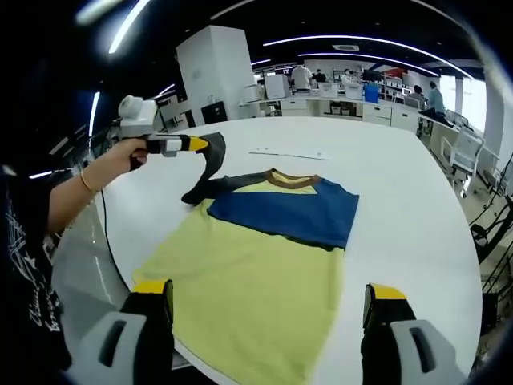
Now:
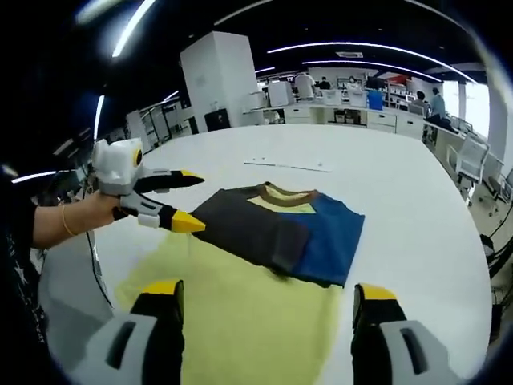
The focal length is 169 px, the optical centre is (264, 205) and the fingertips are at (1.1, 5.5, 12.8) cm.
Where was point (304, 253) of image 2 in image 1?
[309, 225]
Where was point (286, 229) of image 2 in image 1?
[292, 207]
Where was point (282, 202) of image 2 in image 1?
[287, 185]
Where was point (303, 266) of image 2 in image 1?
[309, 235]
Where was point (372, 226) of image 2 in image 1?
[367, 205]
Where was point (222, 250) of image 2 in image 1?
[237, 225]
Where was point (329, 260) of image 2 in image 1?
[331, 230]
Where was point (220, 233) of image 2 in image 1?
[233, 212]
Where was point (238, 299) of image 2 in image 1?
[255, 264]
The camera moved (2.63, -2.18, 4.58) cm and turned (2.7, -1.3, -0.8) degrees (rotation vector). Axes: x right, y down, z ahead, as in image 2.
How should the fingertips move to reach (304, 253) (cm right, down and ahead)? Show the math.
In image 1: (309, 225)
Lens distortion: too large to triangulate
Depth ≈ 23.8 cm
Right of the camera ≈ 5.9 cm
Down from the camera ≈ 7.1 cm
Offset = (right, down, depth) − fingertips = (5.9, 7.1, 23.8) − (1.1, 5.5, 12.8) = (4.8, 1.6, 11.0) cm
Between the fingers? no
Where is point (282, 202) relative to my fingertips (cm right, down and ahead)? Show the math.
In image 1: (287, 185)
Lens distortion: small
With the camera's turn undone = (287, 185) rotated by (-2.7, 1.3, 0.8) degrees = (291, 193)
Parallax in x = 291 − 282 = 9 px, too small to triangulate
Depth ≈ 34.9 cm
Right of the camera = (x − centre x) × depth ÷ focal length = (282 − 264) × 34.9 ÷ 169 = 3.7 cm
Down from the camera = (y − centre y) × depth ÷ focal length = (202 − 205) × 34.9 ÷ 169 = -0.6 cm
Offset = (right, down, depth) − fingertips = (3.7, -0.6, 34.9) − (1.1, 5.5, 12.8) = (2.6, -6.1, 22.1) cm
Between the fingers? no
